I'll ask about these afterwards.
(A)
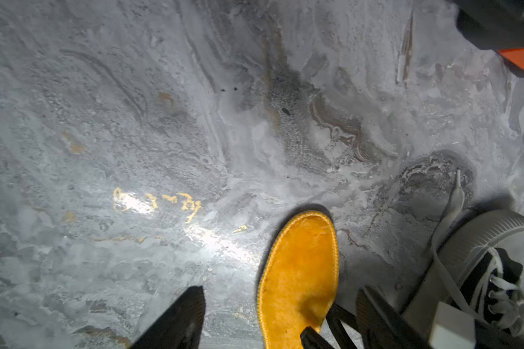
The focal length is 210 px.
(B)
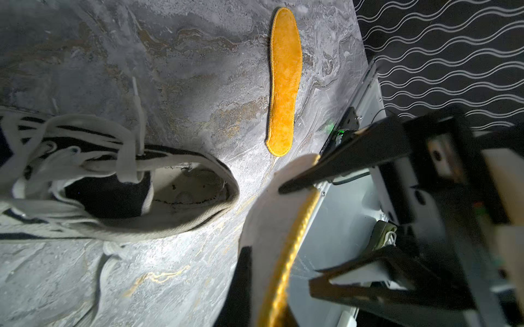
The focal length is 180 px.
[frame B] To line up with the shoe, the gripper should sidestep left.
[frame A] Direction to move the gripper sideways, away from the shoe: left.
